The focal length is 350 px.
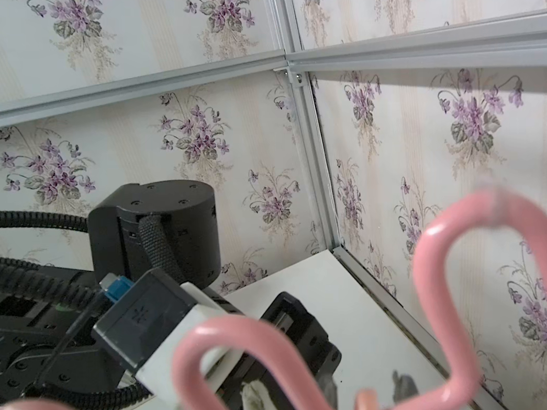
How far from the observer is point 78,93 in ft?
2.097

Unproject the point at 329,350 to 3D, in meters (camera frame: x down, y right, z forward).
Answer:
(0.091, 0.039, 0.238)

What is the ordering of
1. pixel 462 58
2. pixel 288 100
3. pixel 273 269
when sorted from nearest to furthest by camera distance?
pixel 462 58, pixel 288 100, pixel 273 269

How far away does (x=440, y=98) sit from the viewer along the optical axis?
366 millimetres

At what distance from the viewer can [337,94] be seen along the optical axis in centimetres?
61.0

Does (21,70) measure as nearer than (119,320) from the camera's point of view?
No

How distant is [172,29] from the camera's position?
0.664 meters

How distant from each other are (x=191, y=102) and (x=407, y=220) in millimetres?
449

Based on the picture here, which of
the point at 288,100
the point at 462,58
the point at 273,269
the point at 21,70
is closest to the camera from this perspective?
the point at 462,58

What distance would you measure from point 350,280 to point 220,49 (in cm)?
46.8

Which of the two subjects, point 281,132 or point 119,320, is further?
point 281,132

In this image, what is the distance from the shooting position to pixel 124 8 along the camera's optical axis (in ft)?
2.111

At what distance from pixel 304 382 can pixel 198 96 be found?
686 mm

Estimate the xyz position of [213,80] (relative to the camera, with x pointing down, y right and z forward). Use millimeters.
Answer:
(-208, -97, 665)

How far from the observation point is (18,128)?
2.184ft

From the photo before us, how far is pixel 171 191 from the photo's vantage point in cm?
26.9

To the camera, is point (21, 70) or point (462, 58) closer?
point (462, 58)

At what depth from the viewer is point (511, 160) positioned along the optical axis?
29.5cm

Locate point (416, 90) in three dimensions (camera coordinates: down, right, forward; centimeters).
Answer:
(-13.2, 17.7, 40.3)

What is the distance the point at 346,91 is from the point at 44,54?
1.535ft

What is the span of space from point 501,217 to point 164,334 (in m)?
0.130

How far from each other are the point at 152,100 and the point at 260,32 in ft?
0.745

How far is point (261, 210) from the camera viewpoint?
799 mm
